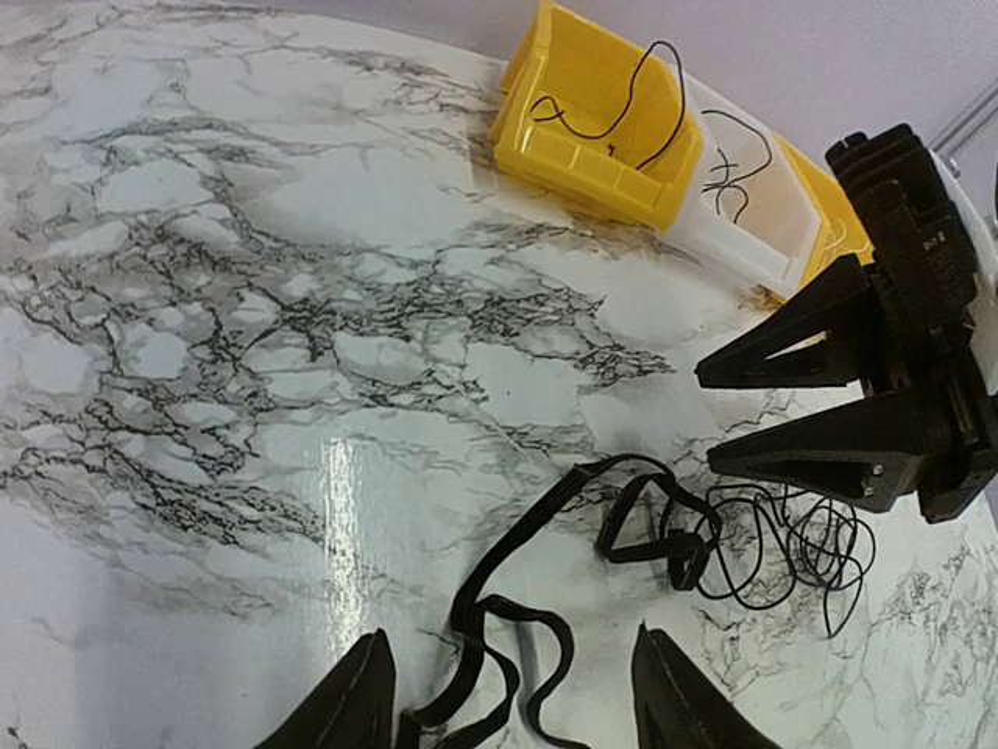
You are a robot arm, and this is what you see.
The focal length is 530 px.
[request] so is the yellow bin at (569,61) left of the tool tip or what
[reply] No.
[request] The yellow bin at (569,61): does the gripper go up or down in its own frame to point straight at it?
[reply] For pointing at the yellow bin at (569,61), the required vertical shift in the end effector's frame is up.
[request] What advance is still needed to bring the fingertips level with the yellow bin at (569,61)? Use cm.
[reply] The forward distance from the fingertips along the gripper's pointing direction to the yellow bin at (569,61) is 38.8 centimetres.
